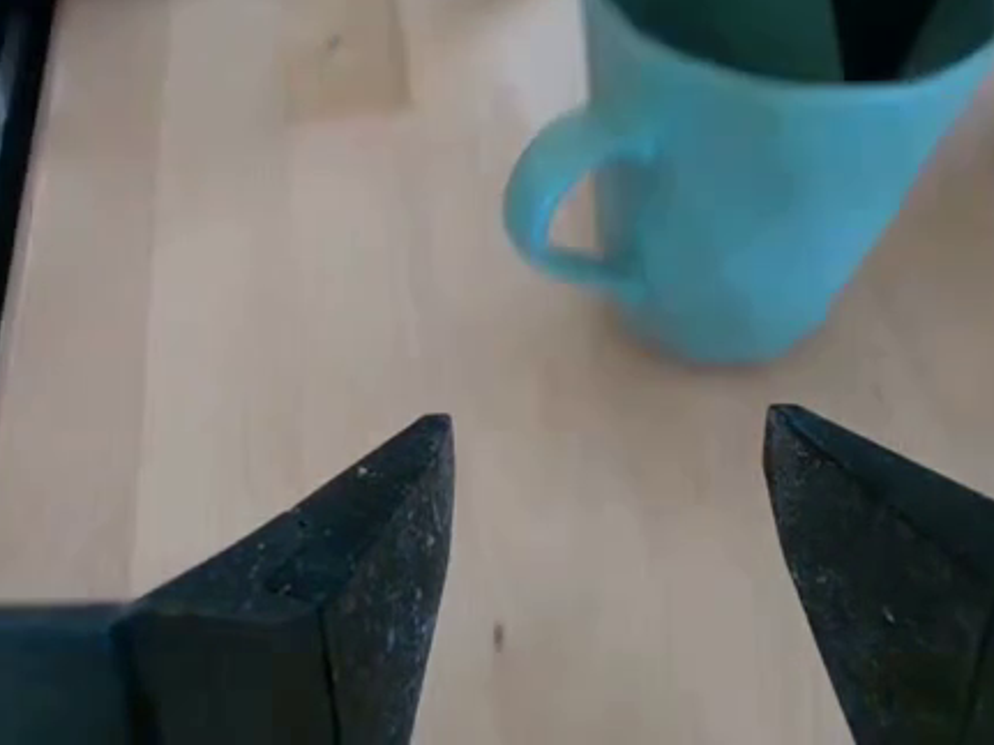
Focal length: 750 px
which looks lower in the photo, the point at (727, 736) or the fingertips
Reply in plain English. In the photo, the point at (727, 736) appears lower than the fingertips.
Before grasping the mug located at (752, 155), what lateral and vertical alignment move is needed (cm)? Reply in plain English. Slide 3.5 centimeters right and 3.6 centimeters up.
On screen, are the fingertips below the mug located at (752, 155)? Yes.
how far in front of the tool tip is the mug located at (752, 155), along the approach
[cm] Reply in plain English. Roughly 6.0 centimeters.
